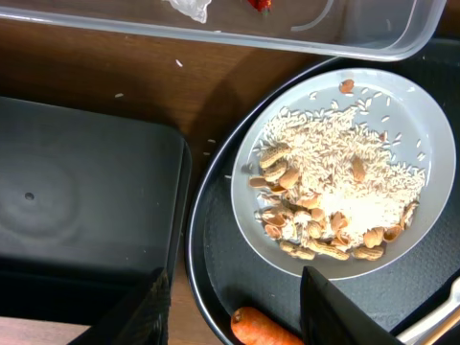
If the plate @ <405, 113> stays put, does the gripper need to shift left to align with it? Answer yes or no.
Answer:
no
To reach the carrot, does the shallow black tray @ <58, 180> need to go left or right, judging by the image?
Answer:
right
Considering only the vertical axis of the image, is the shallow black tray @ <58, 180> down or up from the carrot?
Answer:
up
